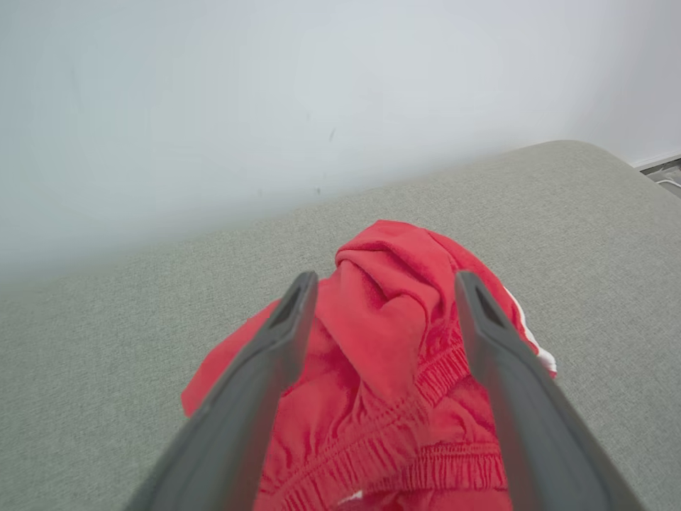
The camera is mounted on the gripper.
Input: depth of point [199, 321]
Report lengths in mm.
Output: about 304 millimetres
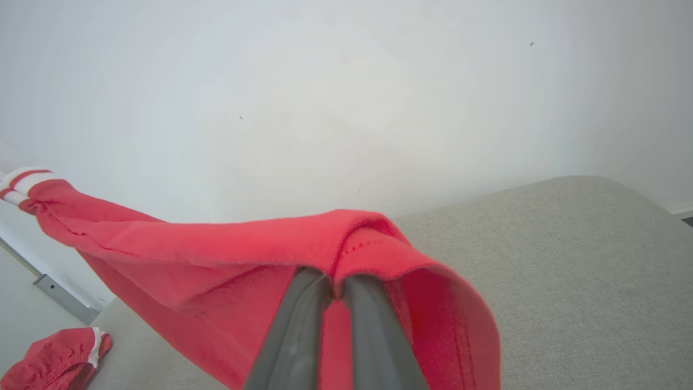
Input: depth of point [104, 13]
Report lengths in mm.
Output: about 499 millimetres
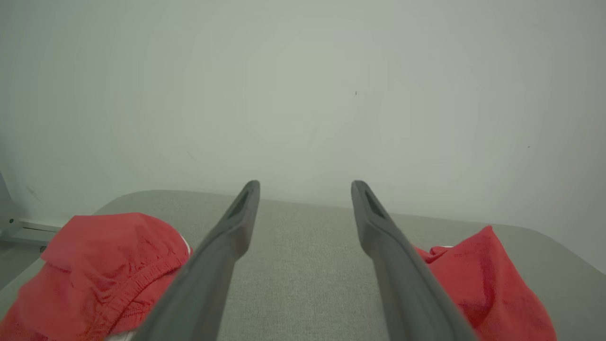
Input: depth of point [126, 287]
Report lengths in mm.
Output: about 203 millimetres
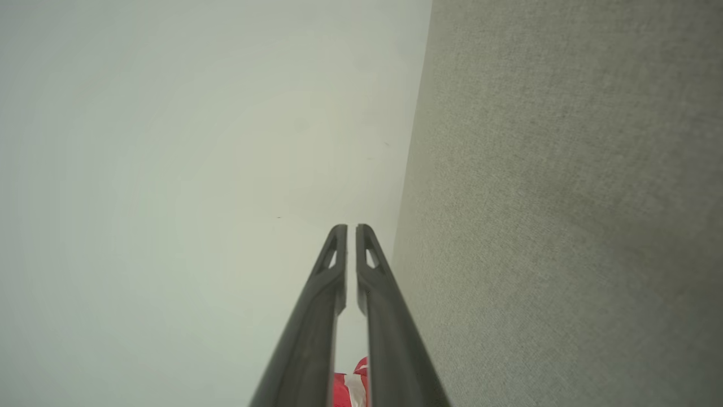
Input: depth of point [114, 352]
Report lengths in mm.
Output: about 849 millimetres
